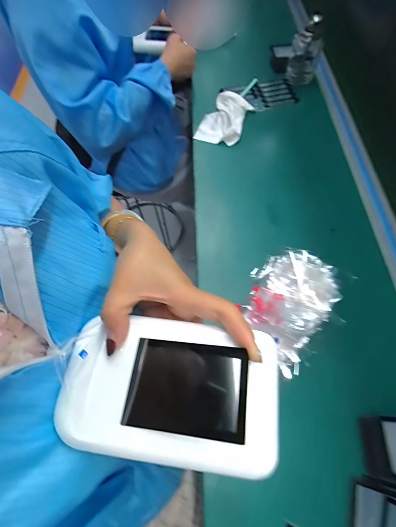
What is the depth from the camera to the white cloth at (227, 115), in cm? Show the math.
Edge pixels: (237, 93), (213, 144)
Physical span across the line of sight ≈ 11.7 cm
Span in the image = √((237 - 213)² + (144 - 93)²) = 56 px
Focal length ≈ 270 px
Depth = focal length × physical span / span in the image = 270 × 11.7 / 56 = 56.4 cm
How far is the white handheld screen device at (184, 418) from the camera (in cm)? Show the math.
Edge pixels: (61, 382), (278, 412)
Physical span across the line of sight ≈ 15.4 cm
Span in the image = √((278 - 61)² + (412 - 382)²) = 219 px
Depth = focal length × physical span / span in the image = 270 × 15.4 / 219 = 19.0 cm
